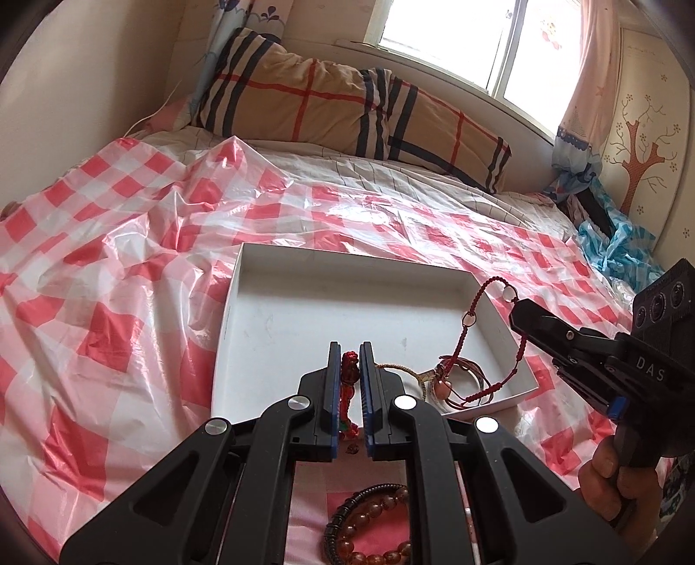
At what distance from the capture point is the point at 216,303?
22.9 cm

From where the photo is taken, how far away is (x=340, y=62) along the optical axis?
736mm

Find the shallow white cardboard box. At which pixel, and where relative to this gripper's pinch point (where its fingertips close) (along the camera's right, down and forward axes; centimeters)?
(348, 322), offset (0.3, 0.3, 12.8)

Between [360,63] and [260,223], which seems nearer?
[260,223]

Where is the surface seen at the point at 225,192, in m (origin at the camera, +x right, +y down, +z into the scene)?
(-0.211, -0.159, 0.420)

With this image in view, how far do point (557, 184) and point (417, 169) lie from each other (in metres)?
0.991

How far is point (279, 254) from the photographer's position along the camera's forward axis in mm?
267

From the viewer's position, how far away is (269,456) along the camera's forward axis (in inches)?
2.16

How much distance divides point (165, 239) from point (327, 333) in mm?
259

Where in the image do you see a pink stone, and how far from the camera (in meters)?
[442, 390], 0.209 meters

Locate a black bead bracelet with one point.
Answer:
(343, 517)

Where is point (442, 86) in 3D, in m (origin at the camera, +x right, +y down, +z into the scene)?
(0.389, -0.788, 0.809)

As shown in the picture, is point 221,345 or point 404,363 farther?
point 404,363

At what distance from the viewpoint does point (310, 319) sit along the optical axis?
9.77 inches

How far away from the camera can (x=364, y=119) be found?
73.4cm

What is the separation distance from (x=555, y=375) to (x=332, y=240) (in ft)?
1.159

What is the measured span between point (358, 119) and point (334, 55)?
0.333m

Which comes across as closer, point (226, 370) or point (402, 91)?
point (226, 370)

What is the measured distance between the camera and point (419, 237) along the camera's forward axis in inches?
18.68

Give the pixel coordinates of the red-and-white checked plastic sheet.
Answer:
(109,304)

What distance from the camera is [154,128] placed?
56.5 centimetres
